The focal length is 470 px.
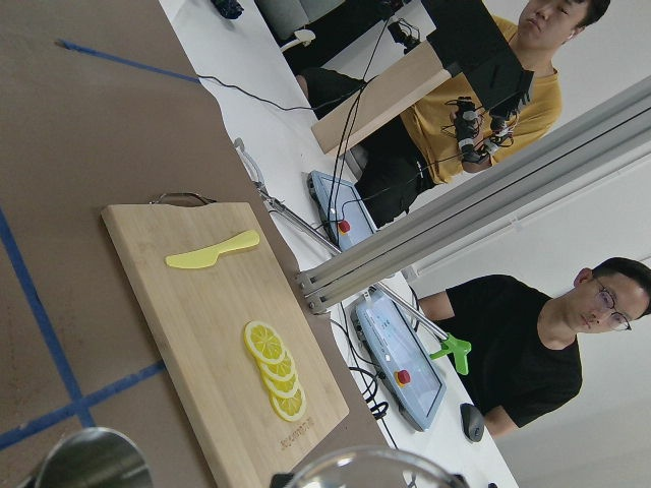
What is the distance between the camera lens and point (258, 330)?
562 millimetres

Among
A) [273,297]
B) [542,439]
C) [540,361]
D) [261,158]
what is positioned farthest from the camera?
[542,439]

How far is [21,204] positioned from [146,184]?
0.16 meters

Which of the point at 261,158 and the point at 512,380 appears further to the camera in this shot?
the point at 512,380

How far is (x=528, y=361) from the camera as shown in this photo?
4.734 feet

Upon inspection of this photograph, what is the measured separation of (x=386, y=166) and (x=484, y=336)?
0.64m

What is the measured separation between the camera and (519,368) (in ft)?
4.76

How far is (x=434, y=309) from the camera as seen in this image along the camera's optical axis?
152.3 cm

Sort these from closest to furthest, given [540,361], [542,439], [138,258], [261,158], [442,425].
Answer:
[138,258], [261,158], [442,425], [540,361], [542,439]

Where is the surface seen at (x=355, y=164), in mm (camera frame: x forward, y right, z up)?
(1667, 102, 278)

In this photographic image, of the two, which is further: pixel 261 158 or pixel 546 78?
pixel 546 78

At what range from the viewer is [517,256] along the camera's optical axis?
239.9 cm

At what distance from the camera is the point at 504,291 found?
1.50 m

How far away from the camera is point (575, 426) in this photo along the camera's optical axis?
2.39 meters

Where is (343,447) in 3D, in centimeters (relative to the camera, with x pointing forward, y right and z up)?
(61.5, 2.2, -26.9)

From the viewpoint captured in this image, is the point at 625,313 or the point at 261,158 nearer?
the point at 261,158

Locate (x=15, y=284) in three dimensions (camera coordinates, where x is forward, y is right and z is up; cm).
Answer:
(38.6, -25.6, -3.4)

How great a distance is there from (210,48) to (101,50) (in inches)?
20.92

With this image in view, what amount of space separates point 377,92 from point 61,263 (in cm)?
102.1

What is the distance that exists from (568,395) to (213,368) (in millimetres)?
1303

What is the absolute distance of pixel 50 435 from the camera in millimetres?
351

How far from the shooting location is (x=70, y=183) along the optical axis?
0.48 m

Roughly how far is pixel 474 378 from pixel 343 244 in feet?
2.42
